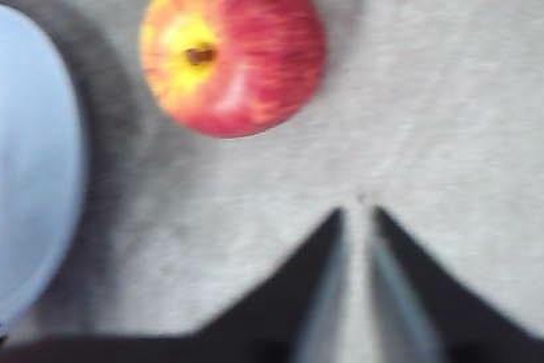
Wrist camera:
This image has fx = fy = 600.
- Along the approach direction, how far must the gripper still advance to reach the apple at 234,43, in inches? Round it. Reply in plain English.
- The apple at 234,43 lies ahead of the gripper tips, along the gripper axis, by 4in.
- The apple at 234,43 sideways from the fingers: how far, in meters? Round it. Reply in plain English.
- To be in line with the apple at 234,43, the fingertips should slide 0.05m to the left.
